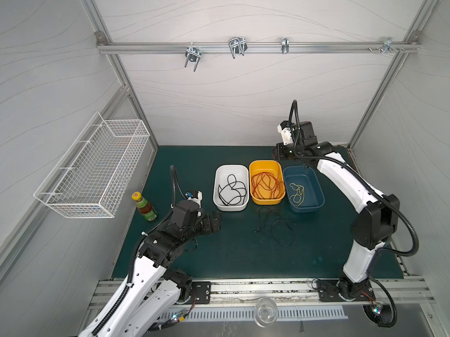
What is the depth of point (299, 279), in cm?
78.6
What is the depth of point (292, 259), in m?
0.824
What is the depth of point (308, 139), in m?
0.661
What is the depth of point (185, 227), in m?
0.548
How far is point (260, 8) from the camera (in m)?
0.738
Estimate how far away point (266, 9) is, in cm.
74.5
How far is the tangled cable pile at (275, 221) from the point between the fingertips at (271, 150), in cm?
31.8
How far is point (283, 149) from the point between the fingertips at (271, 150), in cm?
11.2
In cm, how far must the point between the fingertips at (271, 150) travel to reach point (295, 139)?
19.6
